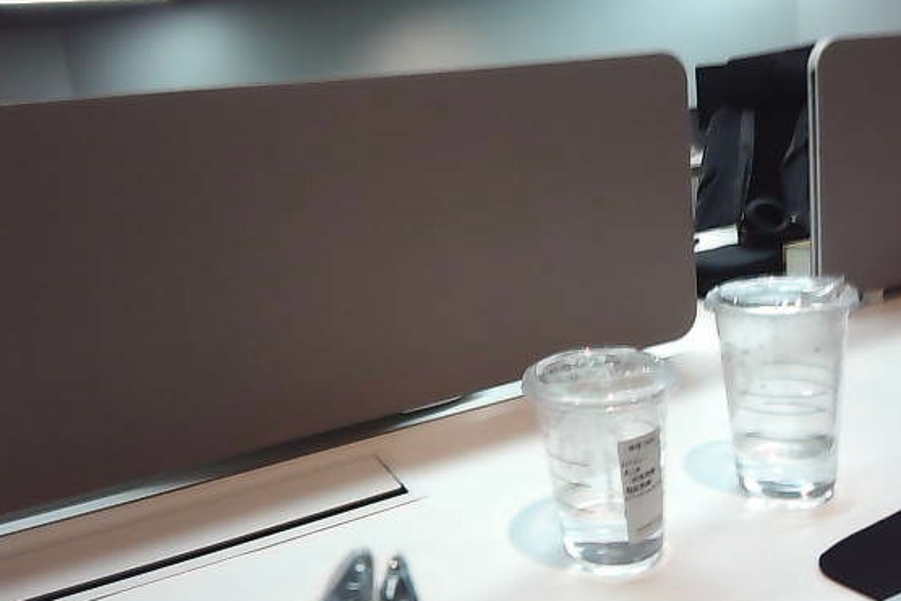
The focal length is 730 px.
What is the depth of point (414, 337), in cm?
76.0
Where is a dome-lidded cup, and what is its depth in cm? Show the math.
Position in the image: (605, 457)
Opposite edges: (596, 349), (596, 566)
Span in the image = 566 - 349 = 217 px
Actual span ≈ 14.0 cm
Distance from the camera = focal length · actual span / span in the image = 730 · 14.0 / 217 = 47.1 cm
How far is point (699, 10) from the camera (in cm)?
419.8
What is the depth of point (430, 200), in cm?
73.8
